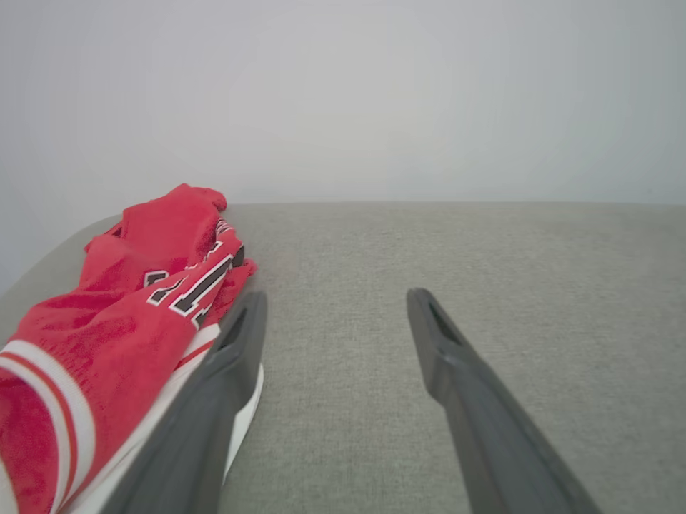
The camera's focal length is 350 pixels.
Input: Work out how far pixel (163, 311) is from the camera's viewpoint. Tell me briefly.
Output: Along the camera's viewing axis, pixel (163, 311) is 21.4 cm out.
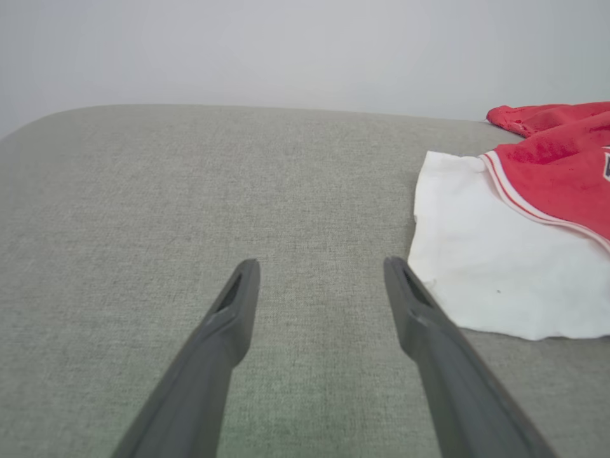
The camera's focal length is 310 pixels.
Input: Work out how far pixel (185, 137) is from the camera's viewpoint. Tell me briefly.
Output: Along the camera's viewing axis, pixel (185, 137) is 31.1 cm out.
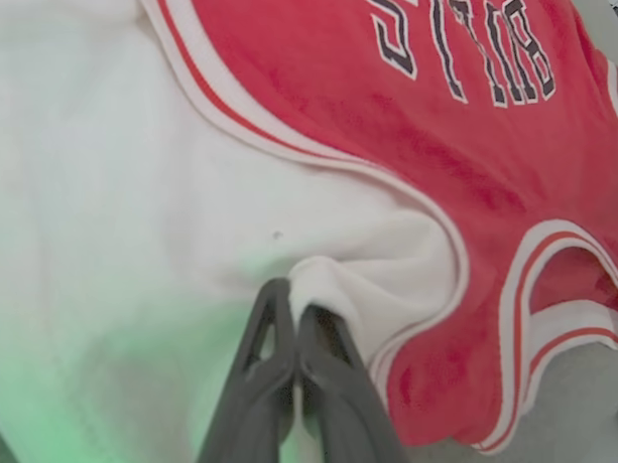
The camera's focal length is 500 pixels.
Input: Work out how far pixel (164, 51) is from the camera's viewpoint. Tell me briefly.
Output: Along the camera's viewing axis, pixel (164, 51) is 12.9 cm out.
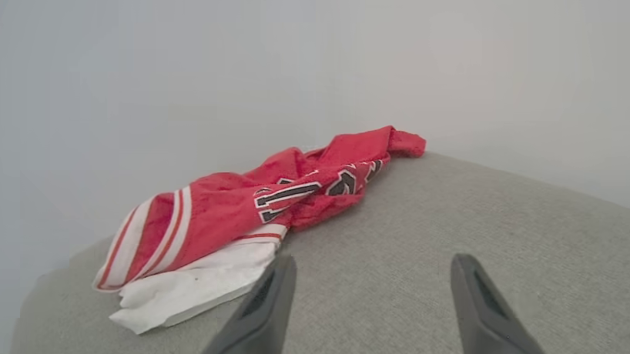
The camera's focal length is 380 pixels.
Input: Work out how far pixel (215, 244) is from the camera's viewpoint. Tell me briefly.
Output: Along the camera's viewing axis, pixel (215, 244) is 35.2 cm out.
